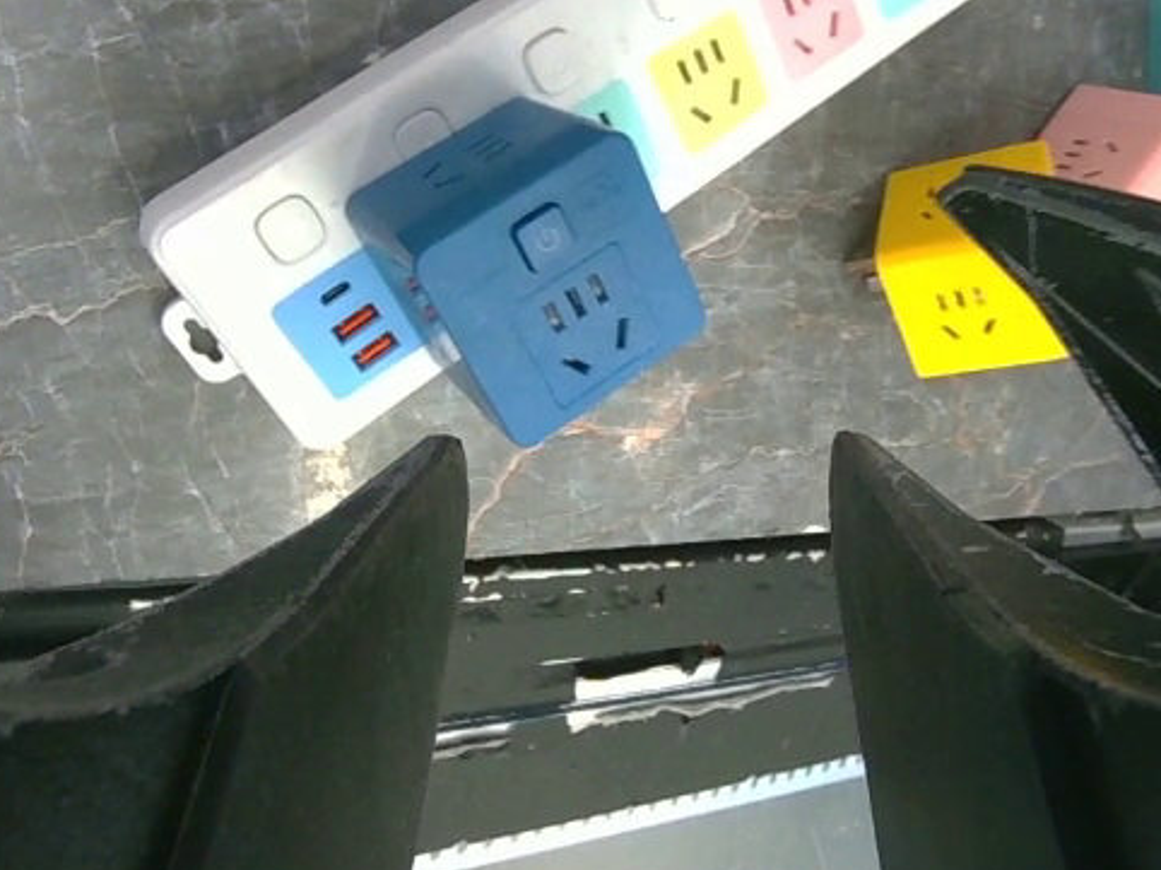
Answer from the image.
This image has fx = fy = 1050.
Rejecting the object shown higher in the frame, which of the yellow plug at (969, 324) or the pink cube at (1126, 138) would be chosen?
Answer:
The yellow plug.
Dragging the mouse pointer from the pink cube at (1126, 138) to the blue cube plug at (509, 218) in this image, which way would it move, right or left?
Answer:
Left.
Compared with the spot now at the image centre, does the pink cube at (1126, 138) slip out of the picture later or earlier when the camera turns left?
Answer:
Earlier.
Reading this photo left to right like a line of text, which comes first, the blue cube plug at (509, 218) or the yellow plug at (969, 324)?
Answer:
The blue cube plug.
